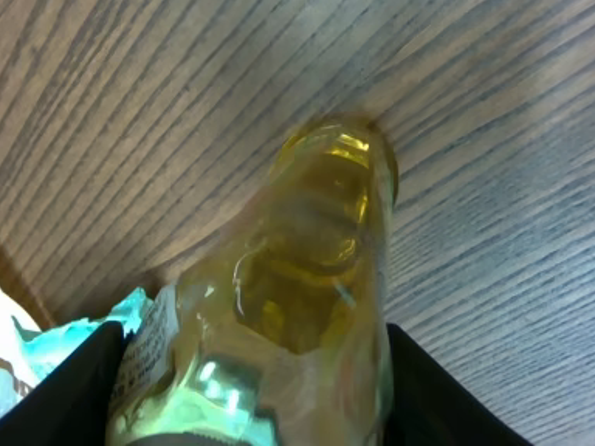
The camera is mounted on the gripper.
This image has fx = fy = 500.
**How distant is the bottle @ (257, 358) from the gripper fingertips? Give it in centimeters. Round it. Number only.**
3

